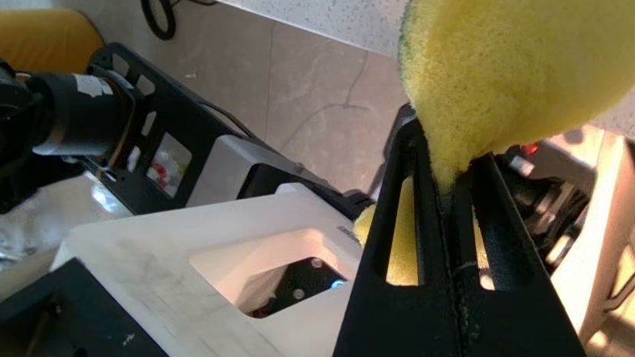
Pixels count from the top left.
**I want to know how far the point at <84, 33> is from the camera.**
That's 224.3 cm.

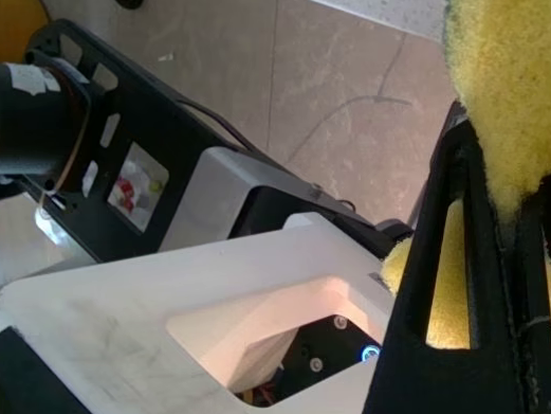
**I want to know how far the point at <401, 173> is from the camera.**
That's 150.5 cm.

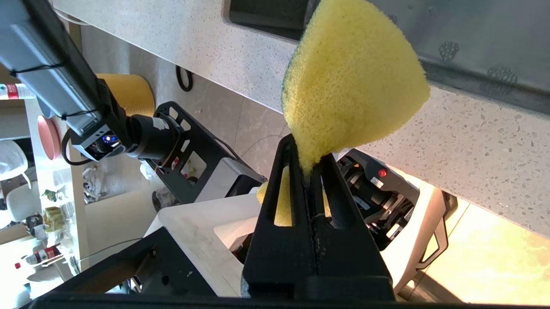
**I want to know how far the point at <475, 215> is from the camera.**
That's 104.1 cm.

